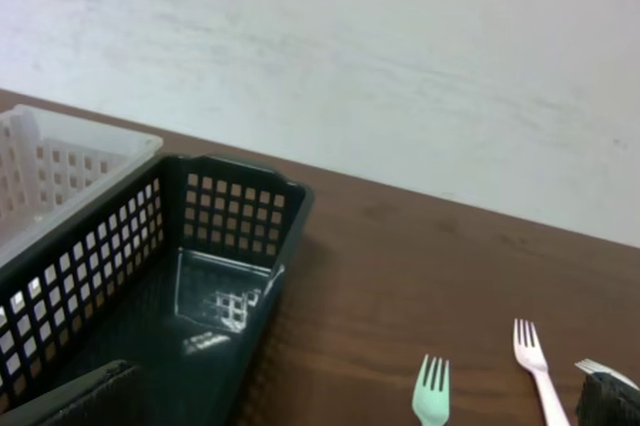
<question>Report fingertip-to-basket seen at 144,285 range.</question>
<answer>0.304 m.</answer>
<question>Which direction, left or right, aligns the end effector with the fork seen at 434,381?</question>
<answer>Right.</answer>
<question>Distance the end effector must still advance to come level with the fork seen at 434,381?</question>
<answer>0.189 m.</answer>
